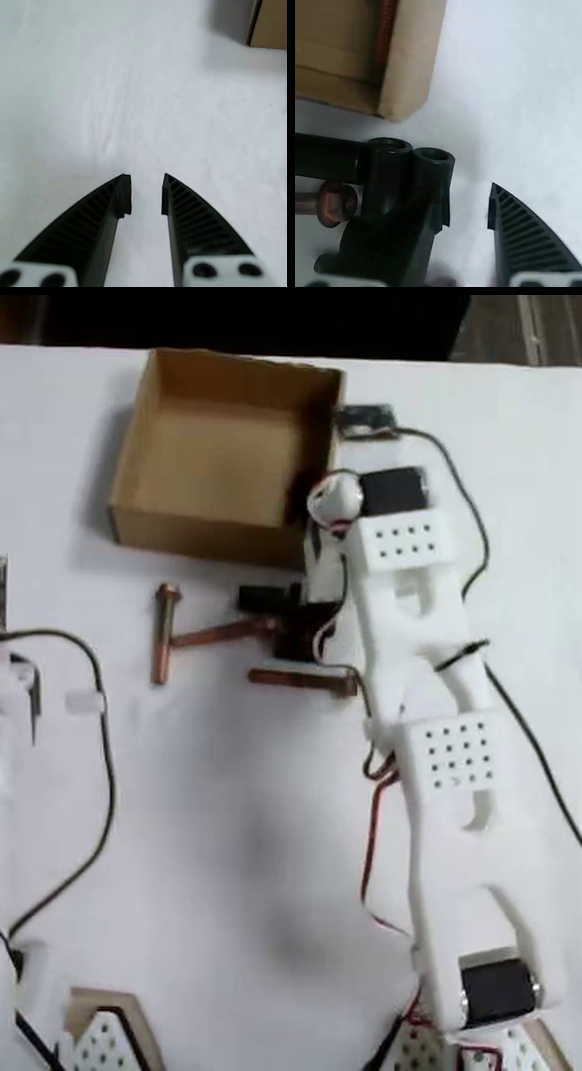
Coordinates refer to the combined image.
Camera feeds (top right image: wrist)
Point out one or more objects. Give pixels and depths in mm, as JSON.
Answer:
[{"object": "threaded bolt", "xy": [387, 22], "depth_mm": 119}]

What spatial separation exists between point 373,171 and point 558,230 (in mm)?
87

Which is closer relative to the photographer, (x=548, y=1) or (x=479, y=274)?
(x=548, y=1)

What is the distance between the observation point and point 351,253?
0.09 metres

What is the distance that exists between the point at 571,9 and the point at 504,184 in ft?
0.25

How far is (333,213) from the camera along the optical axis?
0.444 feet

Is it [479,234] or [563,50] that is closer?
[563,50]

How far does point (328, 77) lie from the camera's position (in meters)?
0.13

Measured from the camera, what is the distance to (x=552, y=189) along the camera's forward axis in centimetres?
13.1

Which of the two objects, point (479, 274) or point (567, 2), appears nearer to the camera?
point (567, 2)

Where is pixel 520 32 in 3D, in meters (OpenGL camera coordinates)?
(0.032, 0.043, -0.117)

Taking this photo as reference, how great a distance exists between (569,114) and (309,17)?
11.4cm

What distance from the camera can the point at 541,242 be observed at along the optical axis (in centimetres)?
9.3

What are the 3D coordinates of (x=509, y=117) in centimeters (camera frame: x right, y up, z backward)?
(3.0, 1.1, -12.6)

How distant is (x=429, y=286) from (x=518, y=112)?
0.09m

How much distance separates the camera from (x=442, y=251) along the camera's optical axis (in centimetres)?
14.6

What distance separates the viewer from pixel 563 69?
0.385ft

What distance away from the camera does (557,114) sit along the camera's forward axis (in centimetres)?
12.2
